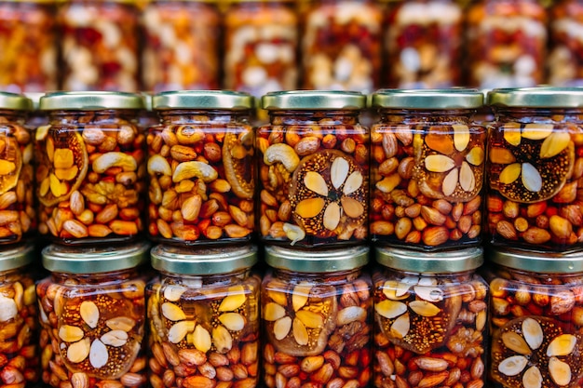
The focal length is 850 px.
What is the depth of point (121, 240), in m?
0.53
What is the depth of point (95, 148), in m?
0.52
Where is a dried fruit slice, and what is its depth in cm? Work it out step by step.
Pixel: (328, 194)
Edges: (326, 237), (331, 150)
Apparent size = sqrt((331 - 326)^2 + (237 - 150)^2) = 87 px
Actual size ≈ 5.3 cm
Depth = focal length * actual size / apparent size = 850 * 5.3 / 87 = 51.8 cm
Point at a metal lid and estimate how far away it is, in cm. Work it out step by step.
Pixel: (430, 260)
Edges: (376, 259), (482, 260)
Apparent size = sqrt((482 - 376)^2 + (260 - 259)^2) = 106 px
Actual size ≈ 6.4 cm
Depth = focal length * actual size / apparent size = 850 * 6.4 / 106 = 51.3 cm
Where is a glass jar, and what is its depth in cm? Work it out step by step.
Pixel: (427, 169)
Edges: (426, 247), (429, 91)
Apparent size = sqrt((429 - 426)^2 + (247 - 91)^2) = 156 px
Actual size ≈ 9.4 cm
Depth = focal length * actual size / apparent size = 850 * 9.4 / 156 = 51.2 cm
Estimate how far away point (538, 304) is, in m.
0.51
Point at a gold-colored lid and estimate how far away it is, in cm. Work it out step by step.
Pixel: (94, 258)
Edges: (43, 260), (148, 256)
Apparent size = sqrt((148 - 43)^2 + (260 - 256)^2) = 105 px
Actual size ≈ 6.5 cm
Depth = focal length * actual size / apparent size = 850 * 6.5 / 105 = 52.6 cm
